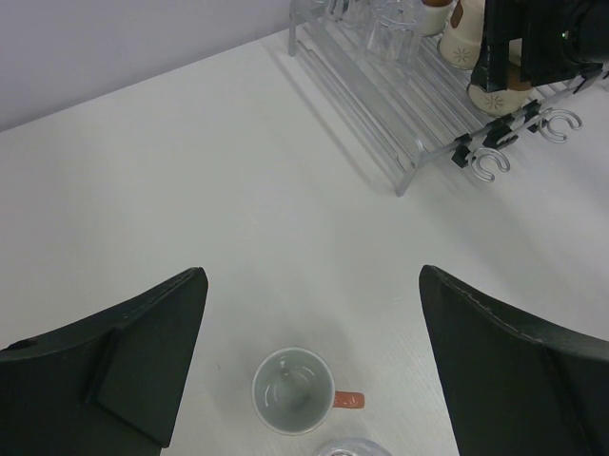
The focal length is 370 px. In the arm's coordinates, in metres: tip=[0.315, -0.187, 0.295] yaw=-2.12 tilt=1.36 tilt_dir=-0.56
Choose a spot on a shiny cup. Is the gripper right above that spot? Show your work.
Shiny cup: pixel (295, 394)
Where the gripper would land: (305, 357)
Gap right in the picture ≈ -0.008 m
Gap up in the picture ≈ -0.025 m
Picture right, in the arm's axes = (cos(yaw), sin(yaw)) = (cos(-2.12), sin(-2.12)) = (-0.522, -0.853)
Picture up, in the arm's axes = (-sin(yaw), cos(yaw)) = (0.853, -0.522)
Move = gap right · picture right + gap up · picture up = -0.008 · (-0.522, -0.853) + (-0.025) · (0.853, -0.522) = (-0.017, 0.020) m
New position = tip + move = (0.315, -0.187) + (-0.017, 0.020) = (0.298, -0.167) m
Distance to move = √((-0.017)² + 0.020²) = 0.026 m
Lined up (within 0.02 m)? 0.026 ≥ 0.02, so no
